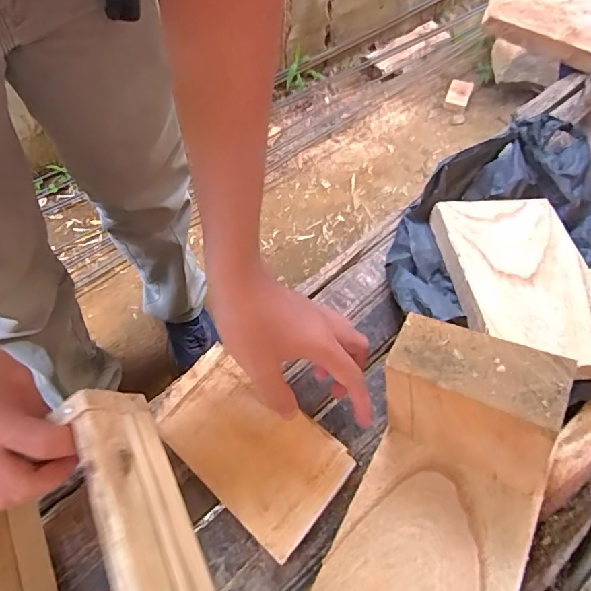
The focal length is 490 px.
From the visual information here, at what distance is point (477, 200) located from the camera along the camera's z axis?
0.530 meters

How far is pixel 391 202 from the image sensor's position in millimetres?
1361

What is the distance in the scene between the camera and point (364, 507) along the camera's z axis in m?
0.410

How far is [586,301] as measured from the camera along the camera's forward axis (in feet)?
1.523

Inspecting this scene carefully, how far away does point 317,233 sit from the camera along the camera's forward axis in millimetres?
1323

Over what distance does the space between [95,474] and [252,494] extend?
0.152m

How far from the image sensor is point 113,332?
1085 millimetres

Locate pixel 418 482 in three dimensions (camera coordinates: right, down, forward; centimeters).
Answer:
(9.3, 14.4, 41.7)

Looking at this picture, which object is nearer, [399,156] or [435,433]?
[435,433]

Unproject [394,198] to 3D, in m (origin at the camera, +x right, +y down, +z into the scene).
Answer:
(0.271, -0.276, 1.386)

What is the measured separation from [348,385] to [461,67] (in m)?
1.627

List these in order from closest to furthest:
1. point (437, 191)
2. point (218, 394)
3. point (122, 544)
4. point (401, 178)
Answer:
point (122, 544) < point (218, 394) < point (437, 191) < point (401, 178)

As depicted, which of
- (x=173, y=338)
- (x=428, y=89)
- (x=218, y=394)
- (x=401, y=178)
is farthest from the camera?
(x=428, y=89)

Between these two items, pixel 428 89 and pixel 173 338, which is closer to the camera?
pixel 173 338

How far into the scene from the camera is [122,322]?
3.608 ft

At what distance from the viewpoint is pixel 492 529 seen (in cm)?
38.7

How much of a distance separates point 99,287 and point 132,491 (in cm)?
92.3

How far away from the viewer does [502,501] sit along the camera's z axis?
40.4cm

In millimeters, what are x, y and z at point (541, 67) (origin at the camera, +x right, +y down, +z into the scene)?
(730, -688, 1495)

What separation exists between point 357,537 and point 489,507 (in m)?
0.099

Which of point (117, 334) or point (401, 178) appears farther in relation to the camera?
point (401, 178)

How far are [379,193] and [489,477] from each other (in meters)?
1.061

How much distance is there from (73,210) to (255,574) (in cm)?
117.0
